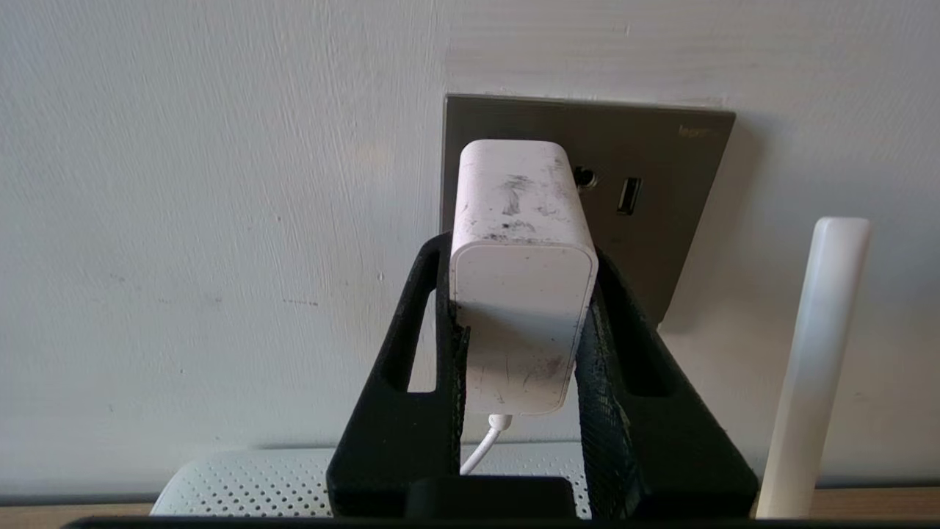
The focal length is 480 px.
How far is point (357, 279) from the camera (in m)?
0.17
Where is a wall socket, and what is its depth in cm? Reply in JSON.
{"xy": [645, 170], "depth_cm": 14.6}
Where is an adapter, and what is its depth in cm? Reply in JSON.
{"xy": [523, 272], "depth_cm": 9.8}
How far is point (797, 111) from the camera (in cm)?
15.3
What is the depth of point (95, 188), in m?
0.15
